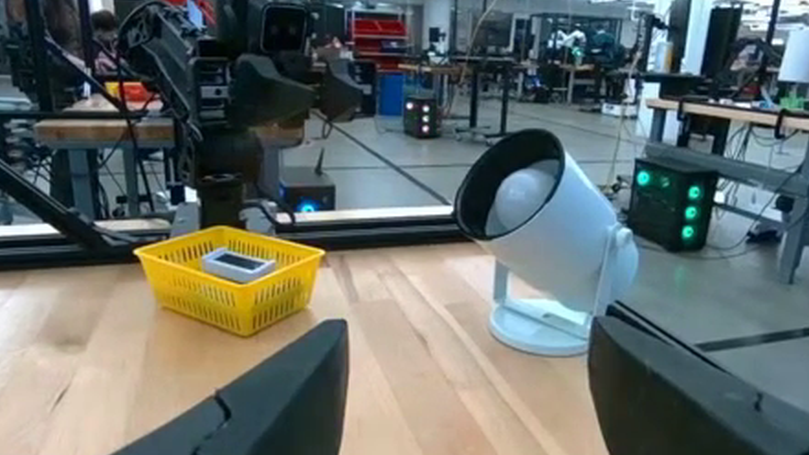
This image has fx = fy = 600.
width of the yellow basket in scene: 17.3cm
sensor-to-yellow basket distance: 52.3cm
